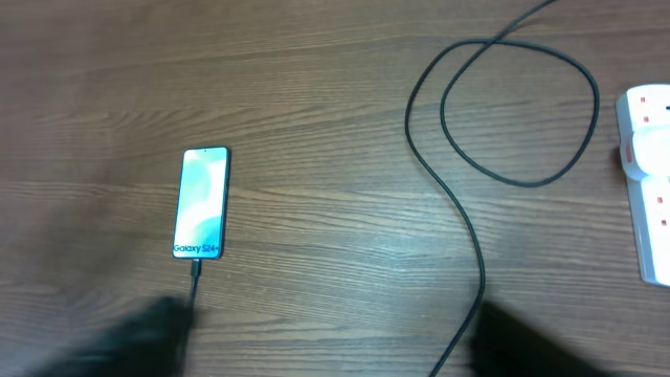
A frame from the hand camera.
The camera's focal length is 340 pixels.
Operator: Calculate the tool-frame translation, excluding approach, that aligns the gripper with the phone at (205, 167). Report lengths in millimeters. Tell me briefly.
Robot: You'd move 184 millimeters left and 105 millimeters down.
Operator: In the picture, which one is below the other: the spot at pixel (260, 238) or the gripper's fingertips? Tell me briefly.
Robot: In the picture, the gripper's fingertips are below the spot at pixel (260, 238).
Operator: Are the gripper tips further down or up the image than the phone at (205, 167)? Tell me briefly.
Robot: In the image, the gripper tips appear further down.
